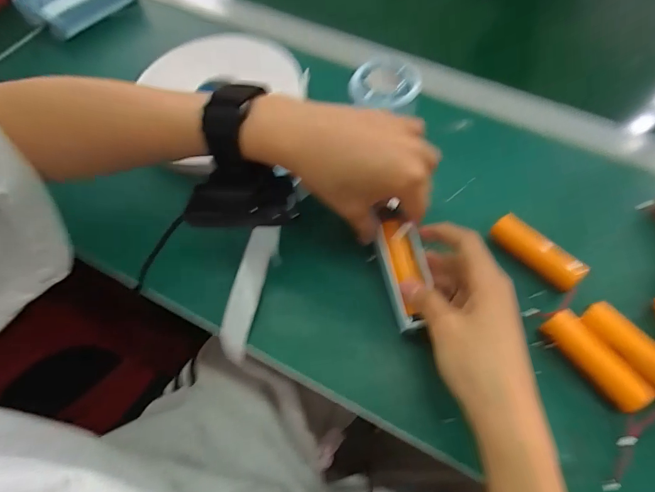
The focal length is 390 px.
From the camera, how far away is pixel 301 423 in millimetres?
431

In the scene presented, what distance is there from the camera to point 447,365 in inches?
8.06

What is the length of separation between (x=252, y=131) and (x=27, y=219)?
16.3cm

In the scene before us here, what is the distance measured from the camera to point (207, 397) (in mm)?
433

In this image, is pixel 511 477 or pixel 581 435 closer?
pixel 511 477

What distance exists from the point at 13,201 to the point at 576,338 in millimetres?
370

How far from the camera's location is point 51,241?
0.293 metres

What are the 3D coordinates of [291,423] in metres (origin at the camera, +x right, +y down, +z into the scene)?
(-0.034, 0.186, 0.423)

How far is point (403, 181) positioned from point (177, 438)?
337 millimetres

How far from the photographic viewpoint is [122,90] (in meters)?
0.242

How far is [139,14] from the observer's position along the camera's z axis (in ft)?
1.592

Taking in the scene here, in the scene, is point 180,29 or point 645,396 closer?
point 645,396

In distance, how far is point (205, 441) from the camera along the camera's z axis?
0.394 meters

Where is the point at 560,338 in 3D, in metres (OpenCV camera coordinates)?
(0.163, 0.064, 0.254)

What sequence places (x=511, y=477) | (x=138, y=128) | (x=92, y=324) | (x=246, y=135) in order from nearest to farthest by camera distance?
(x=511, y=477) → (x=246, y=135) → (x=138, y=128) → (x=92, y=324)

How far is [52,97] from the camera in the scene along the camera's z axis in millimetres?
248

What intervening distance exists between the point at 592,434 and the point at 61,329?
768 millimetres

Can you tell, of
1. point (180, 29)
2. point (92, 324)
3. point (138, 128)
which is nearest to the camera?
point (138, 128)

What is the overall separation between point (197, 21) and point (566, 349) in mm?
520

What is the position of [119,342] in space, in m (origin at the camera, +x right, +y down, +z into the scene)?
(-0.432, 0.201, 0.880)

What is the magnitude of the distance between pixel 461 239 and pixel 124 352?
2.808 ft

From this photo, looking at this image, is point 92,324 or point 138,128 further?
point 92,324

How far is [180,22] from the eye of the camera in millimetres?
482
